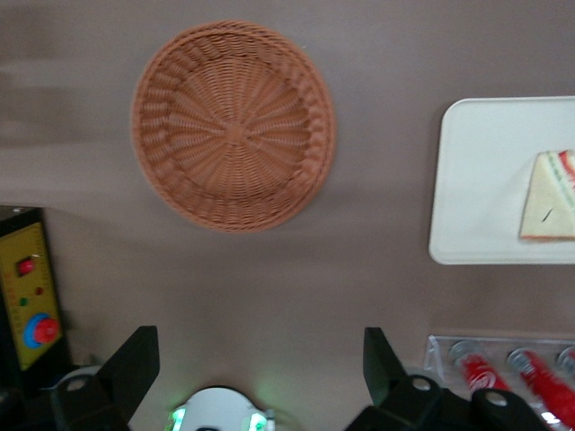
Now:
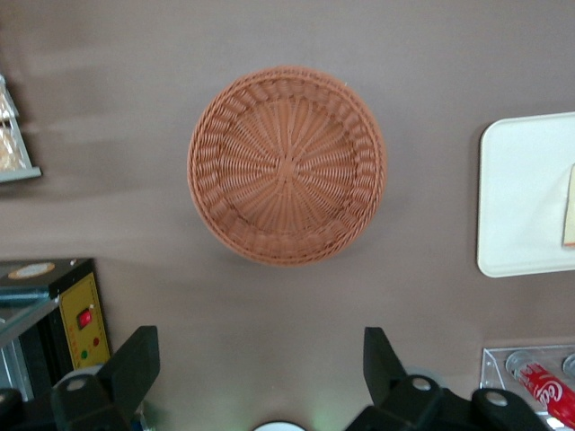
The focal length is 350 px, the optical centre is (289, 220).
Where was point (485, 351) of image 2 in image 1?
[430, 338]
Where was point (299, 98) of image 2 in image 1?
[252, 58]
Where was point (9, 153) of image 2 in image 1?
out of view
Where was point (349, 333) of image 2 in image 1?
[294, 307]
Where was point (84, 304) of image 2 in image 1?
[26, 253]
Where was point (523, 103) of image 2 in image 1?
[490, 83]
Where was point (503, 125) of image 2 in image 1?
[467, 105]
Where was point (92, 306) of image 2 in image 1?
[36, 255]
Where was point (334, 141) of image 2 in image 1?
[287, 107]
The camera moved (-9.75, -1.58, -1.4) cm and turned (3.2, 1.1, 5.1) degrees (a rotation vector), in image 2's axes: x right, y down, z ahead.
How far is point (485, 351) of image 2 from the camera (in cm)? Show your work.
Same point in image 1: (430, 338)
Lens distortion: small
Corrected for the turn = (430, 338) rotated by (-3.2, -1.1, -5.1) degrees = (436, 346)
Disparity in x = 436 - 485 = -49 px
Pixels from centre = 436 - 289 = 147 px
Depth = (focal length * move right - pixels from centre * move ahead) / disparity = (350 * (-9.75) - 147 * (-1.4)) / (-49) = (-3412.5 - (-205.8)) / (-49) = -3206.7 / (-49) = 65.4 cm
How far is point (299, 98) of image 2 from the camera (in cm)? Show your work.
Same point in image 1: (252, 58)
Lens distortion: small
Corrected for the turn = (252, 58) rotated by (-3.2, -1.1, -5.1) degrees = (233, 85)
Disparity in x = 233 - 299 = -66 px
Pixels from centre = 233 - 289 = -56 px
Depth = (focal length * move right - pixels from centre * move ahead) / disparity = (350 * (-9.75) - (-56) * (-1.4)) / (-66) = (-3412.5 - 78.4) / (-66) = -3490.9 / (-66) = 52.9 cm
